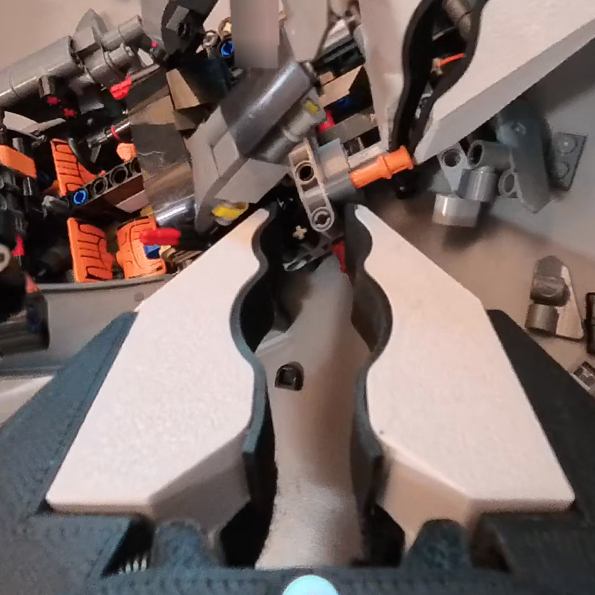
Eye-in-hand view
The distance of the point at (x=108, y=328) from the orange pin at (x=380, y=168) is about 0.084 meters.
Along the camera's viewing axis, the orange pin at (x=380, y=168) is 0.137 meters out.
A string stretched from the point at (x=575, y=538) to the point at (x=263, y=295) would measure 0.065 meters.
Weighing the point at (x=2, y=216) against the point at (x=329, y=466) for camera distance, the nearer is the point at (x=2, y=216).
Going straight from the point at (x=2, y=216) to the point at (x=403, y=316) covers 0.082 meters.
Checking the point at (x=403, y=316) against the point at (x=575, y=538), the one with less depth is the point at (x=575, y=538).
